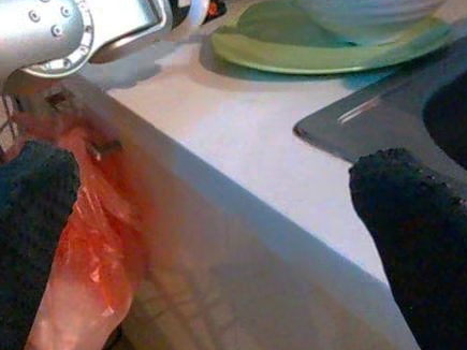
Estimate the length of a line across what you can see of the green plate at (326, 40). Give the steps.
Actual size: about 21.3 cm
Edge pixels: (223, 27), (426, 54)
Size in the image = sqrt((426 - 223)^2 + (54 - 27)^2) = 205 px
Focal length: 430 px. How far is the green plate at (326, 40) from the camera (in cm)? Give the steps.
Distance = focal length * actual size / size in the image = 430 * 21.3 / 205 = 44.7 cm
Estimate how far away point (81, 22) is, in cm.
21.9
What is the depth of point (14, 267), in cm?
7.1
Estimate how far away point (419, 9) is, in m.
0.358
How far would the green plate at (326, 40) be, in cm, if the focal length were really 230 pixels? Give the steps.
Distance = focal length * actual size / size in the image = 230 * 21.3 / 205 = 23.9 cm
